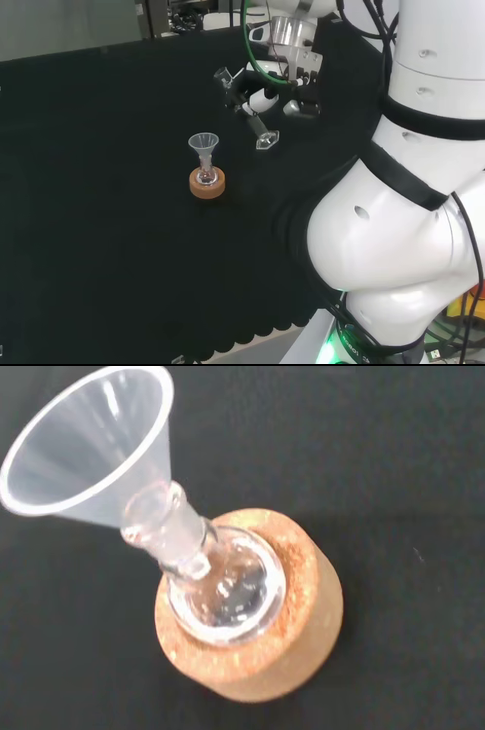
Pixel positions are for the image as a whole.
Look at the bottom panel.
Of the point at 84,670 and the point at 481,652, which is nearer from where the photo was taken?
the point at 481,652

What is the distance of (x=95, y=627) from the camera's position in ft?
1.11

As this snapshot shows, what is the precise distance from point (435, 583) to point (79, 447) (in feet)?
0.49

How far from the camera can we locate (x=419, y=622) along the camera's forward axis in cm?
25.4

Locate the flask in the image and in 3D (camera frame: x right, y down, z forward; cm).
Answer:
(222, 588), at (-0.8, 1.6, 25.1)

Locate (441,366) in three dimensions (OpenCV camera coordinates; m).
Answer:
(0.097, -0.088, 0.310)

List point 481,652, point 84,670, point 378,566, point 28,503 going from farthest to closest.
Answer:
point 84,670 → point 378,566 → point 481,652 → point 28,503

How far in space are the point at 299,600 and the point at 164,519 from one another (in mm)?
70

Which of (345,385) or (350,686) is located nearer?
(350,686)

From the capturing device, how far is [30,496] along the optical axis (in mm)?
195

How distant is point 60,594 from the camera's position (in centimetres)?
36.3

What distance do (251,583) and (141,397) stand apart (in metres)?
0.09

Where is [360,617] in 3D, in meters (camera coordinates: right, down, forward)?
(0.050, 0.029, 0.267)

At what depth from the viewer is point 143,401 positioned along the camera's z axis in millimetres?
205

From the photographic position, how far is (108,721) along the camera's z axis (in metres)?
0.30

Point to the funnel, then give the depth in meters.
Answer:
(95,445), 0.218 meters

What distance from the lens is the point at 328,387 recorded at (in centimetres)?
33.9

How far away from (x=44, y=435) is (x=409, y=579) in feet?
0.51

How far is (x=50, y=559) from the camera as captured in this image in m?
0.38
